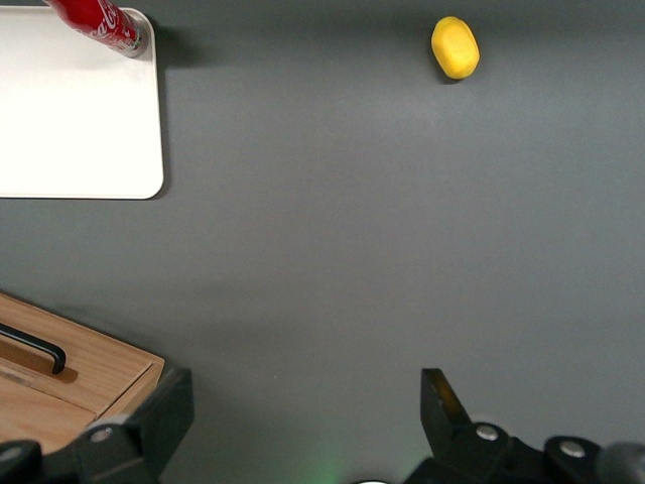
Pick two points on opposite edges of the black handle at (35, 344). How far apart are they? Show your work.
Real span ~ 8.7 cm
Edges: (13, 328), (64, 365)
Span in pixels = sqrt((64 - 13)**2 + (365 - 328)**2) = 63 px
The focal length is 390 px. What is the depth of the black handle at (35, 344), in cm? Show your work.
Distance from the camera = focal length * real span / span in pixels = 390 * 8.7 / 63 = 53.9 cm
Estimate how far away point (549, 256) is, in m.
0.622
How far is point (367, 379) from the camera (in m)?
0.662
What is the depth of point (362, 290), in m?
0.633
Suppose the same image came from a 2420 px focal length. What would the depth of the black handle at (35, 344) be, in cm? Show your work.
Distance from the camera = focal length * real span / span in pixels = 2420 * 8.7 / 63 = 334.2 cm
